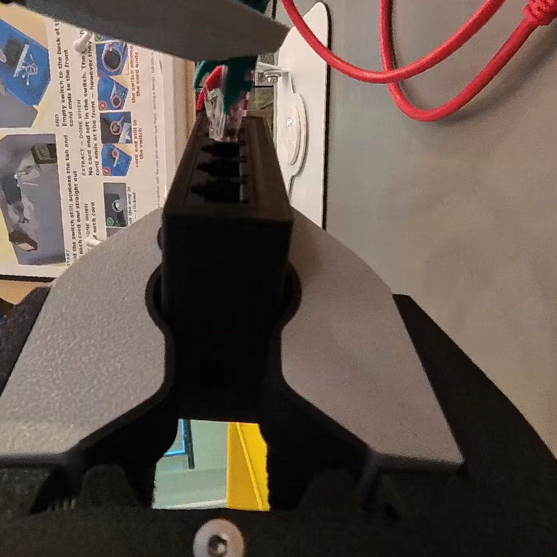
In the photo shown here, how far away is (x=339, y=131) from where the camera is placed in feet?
1.20

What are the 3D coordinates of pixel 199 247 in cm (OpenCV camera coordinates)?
(-1.5, -0.6, 7.9)

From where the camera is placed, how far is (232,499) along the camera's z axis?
1.227 feet

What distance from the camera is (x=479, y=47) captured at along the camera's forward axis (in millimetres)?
208

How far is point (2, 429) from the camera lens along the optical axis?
63 mm

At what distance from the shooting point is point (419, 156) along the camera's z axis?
0.26 metres

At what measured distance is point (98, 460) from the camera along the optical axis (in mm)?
65

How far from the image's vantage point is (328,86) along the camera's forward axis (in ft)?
1.25

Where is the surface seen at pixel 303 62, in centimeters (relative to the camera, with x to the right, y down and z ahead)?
(2.3, -21.9, 42.5)

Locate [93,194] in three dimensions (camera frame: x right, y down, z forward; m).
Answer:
(-0.173, -0.080, 0.380)

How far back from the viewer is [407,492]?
65 millimetres

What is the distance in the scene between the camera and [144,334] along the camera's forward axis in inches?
3.18
